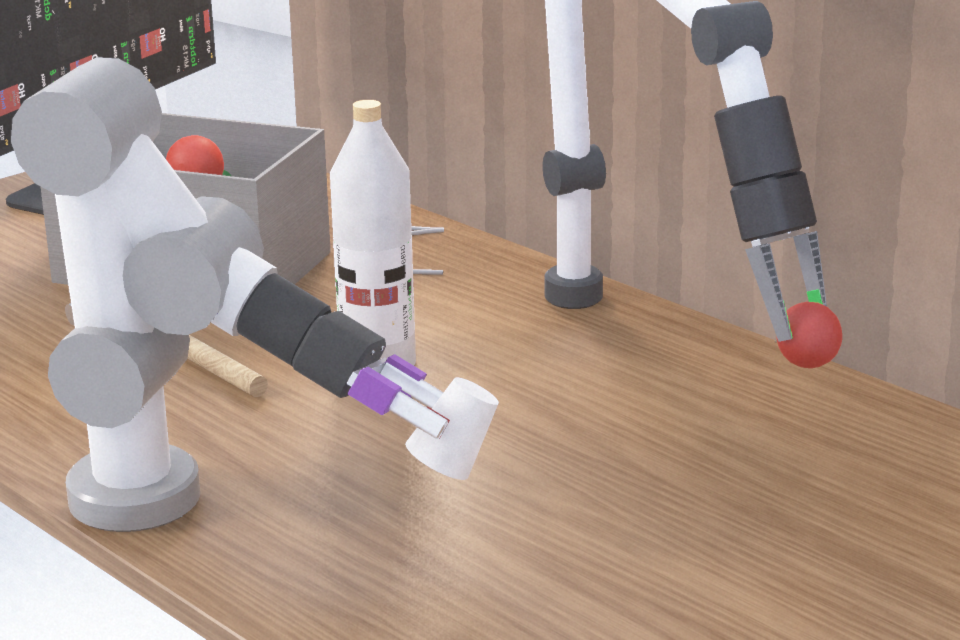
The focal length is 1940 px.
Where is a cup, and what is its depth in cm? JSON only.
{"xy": [459, 431], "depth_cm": 179.0}
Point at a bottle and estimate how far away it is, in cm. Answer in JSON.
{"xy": [374, 233], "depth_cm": 213.2}
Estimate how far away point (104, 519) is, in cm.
189.2
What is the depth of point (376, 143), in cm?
211.4
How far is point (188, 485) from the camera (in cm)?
191.9
